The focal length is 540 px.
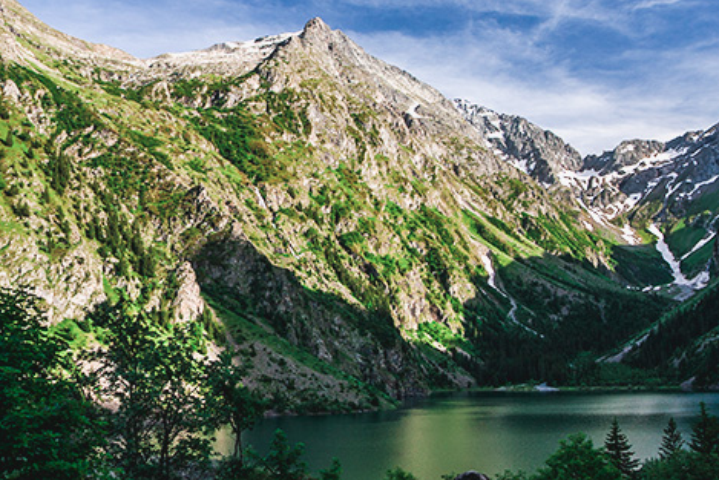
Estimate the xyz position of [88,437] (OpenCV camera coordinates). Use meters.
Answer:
(-7.27, 5.30, 14.10)

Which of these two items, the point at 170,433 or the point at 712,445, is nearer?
the point at 170,433

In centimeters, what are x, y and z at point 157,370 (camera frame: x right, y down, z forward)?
(-1358, 874, 3537)

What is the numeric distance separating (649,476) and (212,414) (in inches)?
1307

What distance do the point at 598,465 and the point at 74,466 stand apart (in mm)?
50954

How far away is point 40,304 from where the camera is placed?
15.1 metres

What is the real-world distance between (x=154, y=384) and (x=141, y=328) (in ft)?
21.7

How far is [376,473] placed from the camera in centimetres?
7271

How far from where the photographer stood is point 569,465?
5052 cm

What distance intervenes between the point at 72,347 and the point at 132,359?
20610mm

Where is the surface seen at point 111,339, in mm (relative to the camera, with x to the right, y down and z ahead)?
(-17848, 7184, 37801)

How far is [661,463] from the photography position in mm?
42914

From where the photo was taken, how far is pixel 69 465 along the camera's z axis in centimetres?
1158

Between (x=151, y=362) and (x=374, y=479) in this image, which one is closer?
(x=151, y=362)

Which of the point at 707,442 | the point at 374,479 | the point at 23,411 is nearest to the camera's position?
the point at 23,411

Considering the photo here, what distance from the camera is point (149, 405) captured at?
111 ft

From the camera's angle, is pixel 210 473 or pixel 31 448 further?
pixel 210 473

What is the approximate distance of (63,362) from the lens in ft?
46.6

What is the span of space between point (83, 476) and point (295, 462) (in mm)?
26000

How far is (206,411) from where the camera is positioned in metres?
35.7

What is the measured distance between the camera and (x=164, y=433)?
34402 mm

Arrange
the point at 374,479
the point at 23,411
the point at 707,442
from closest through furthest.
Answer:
the point at 23,411 < the point at 707,442 < the point at 374,479

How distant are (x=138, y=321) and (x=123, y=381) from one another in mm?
5904
